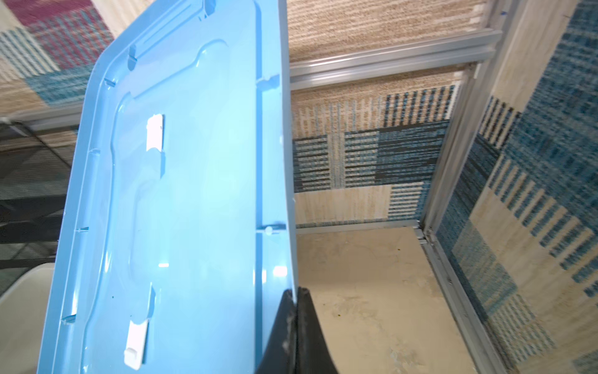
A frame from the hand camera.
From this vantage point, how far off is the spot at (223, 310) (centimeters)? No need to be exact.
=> 12
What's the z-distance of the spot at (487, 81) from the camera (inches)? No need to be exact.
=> 13
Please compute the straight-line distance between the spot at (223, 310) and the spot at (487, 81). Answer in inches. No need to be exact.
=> 18
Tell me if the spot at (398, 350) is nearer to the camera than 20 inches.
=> yes
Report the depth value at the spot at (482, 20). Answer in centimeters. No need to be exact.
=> 29
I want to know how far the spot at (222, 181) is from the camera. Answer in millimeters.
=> 131
